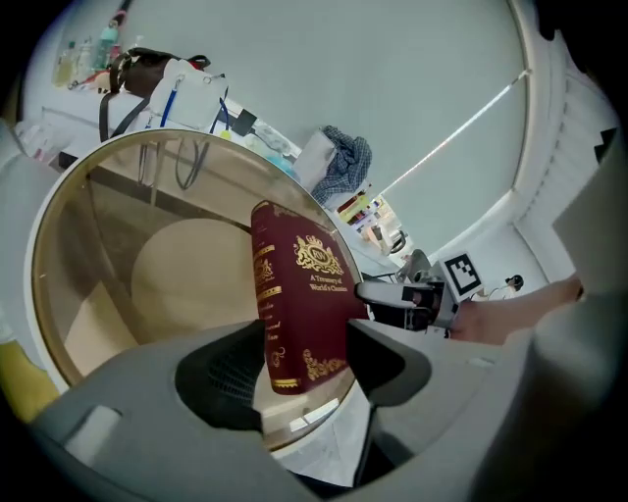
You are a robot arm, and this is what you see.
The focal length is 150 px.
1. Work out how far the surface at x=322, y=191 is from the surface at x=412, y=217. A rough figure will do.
Around 39 in.
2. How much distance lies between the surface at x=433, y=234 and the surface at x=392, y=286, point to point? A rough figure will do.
Roughly 73 in.
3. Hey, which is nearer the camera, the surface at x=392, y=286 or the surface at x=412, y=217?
Closer: the surface at x=392, y=286
